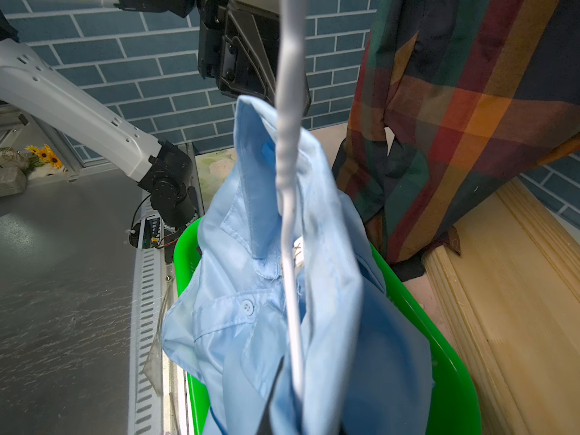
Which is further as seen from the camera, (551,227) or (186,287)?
(551,227)

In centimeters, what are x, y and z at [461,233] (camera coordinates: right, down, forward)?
(33.9, 3.0, 47.9)

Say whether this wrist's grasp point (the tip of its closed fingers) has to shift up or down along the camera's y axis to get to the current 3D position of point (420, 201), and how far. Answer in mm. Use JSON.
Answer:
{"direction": "up", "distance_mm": 75}

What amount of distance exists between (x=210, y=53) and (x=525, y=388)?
0.53 metres

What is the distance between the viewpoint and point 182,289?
0.31m

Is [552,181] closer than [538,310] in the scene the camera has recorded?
No

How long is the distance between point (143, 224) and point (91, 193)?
19.2 cm

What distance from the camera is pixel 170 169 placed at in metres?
0.40

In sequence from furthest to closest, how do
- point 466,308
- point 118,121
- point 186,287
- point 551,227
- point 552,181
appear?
point 552,181 → point 551,227 → point 118,121 → point 466,308 → point 186,287

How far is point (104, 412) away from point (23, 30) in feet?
2.15

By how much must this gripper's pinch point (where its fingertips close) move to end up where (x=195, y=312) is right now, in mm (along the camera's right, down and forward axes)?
(-93, 33, 142)

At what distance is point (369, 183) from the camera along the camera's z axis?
0.45 metres

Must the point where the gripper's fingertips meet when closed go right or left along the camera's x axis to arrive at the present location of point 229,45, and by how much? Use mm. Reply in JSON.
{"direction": "left", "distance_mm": 56}

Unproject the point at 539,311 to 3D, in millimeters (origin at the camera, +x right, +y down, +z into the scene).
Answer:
(394, 138, 375)

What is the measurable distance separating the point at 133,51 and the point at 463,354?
81.9cm

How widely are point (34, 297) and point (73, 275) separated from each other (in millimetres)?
58

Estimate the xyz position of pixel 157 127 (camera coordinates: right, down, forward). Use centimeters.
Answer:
(-35.9, -22.6, 67.4)

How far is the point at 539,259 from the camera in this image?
1.437 ft

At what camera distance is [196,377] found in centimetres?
24.7

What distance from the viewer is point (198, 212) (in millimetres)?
540

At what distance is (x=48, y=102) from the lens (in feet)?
1.05

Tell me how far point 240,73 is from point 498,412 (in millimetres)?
442

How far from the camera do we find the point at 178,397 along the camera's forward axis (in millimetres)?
320

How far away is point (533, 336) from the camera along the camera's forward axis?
351 mm

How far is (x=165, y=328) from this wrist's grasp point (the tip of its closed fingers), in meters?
0.23

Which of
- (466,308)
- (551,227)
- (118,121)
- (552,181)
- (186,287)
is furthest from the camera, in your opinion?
(552,181)
